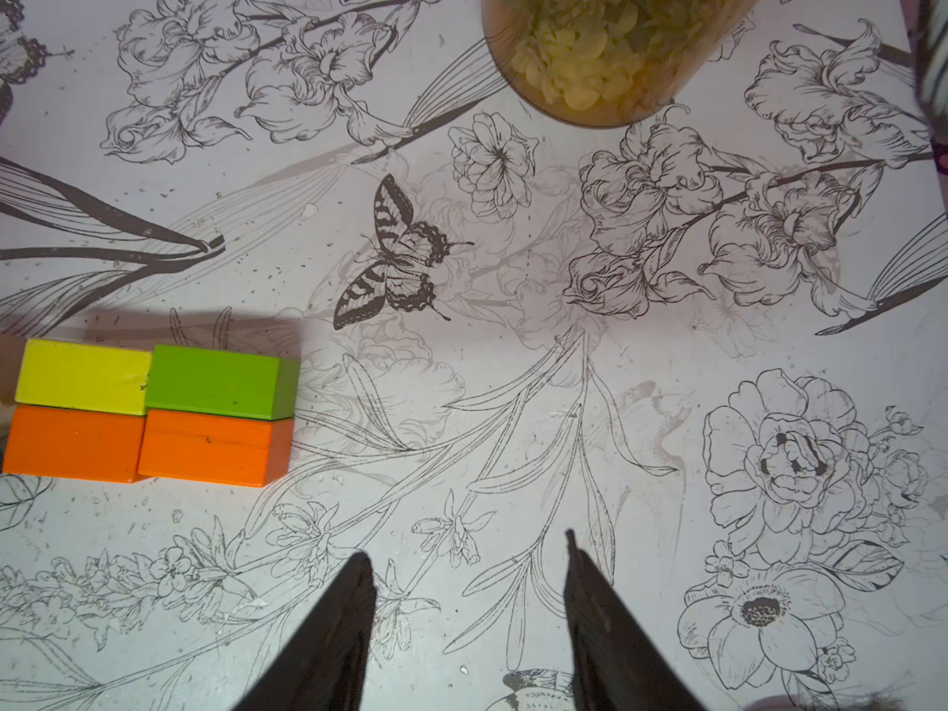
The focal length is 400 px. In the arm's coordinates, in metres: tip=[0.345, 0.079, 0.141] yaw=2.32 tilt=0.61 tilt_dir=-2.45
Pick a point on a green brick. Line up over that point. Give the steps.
Green brick: pixel (216, 381)
Spot straight below the gripper: (461, 480)
Gap right in the image ~ -0.121 m
Gap up in the image ~ 0.049 m
Image right, in the arm's axes = (cos(yaw), sin(yaw)) = (cos(2.32), sin(2.32)) = (-0.681, 0.732)
Image up, in the arm's axes = (-sin(yaw), cos(yaw)) = (-0.732, -0.681)
Move = gap right * image right + gap up * image up = -0.121 * (-0.681, 0.732) + 0.049 * (-0.732, -0.681) = (0.047, -0.122) m
Target = tip + move = (0.345, 0.079) + (0.047, -0.122) = (0.392, -0.043) m
Length of the move = sqrt(0.047**2 + (-0.122)**2) = 0.131 m
Lined up before the move (within 0.02 m)? 0.131 >= 0.02, so no
